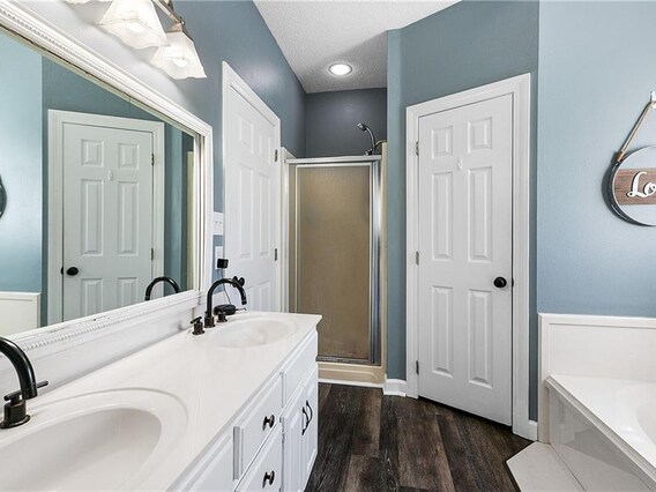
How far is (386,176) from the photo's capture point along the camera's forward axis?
2435mm

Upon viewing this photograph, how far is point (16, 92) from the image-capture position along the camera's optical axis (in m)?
0.74

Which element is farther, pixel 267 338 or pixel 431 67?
pixel 431 67

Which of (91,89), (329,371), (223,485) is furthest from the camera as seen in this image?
(329,371)

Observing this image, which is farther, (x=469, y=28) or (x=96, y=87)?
(x=469, y=28)

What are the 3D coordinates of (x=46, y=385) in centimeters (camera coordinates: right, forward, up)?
(-65, 75, -32)

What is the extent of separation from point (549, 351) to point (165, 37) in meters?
2.34

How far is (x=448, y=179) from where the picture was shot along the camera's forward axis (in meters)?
2.13

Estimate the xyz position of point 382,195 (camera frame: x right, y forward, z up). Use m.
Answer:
(0.44, 2.50, 0.40)

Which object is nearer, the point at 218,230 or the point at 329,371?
the point at 218,230

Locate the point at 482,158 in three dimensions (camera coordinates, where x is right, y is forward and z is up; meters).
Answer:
(0.98, 1.99, 0.55)

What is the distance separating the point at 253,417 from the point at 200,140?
3.92 feet

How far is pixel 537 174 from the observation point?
1.79m

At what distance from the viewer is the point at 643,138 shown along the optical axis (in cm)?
165

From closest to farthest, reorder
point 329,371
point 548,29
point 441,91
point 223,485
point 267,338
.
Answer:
point 223,485 → point 267,338 → point 548,29 → point 441,91 → point 329,371

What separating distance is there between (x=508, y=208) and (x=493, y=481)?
145cm

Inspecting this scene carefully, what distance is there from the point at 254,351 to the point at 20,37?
1.01m

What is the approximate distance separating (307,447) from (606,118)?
7.53 feet

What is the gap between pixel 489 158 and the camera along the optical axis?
196cm

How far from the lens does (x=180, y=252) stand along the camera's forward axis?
1.34 meters

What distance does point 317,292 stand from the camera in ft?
9.02

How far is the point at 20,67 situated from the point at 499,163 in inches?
84.1

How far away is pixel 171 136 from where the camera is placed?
1.28 metres
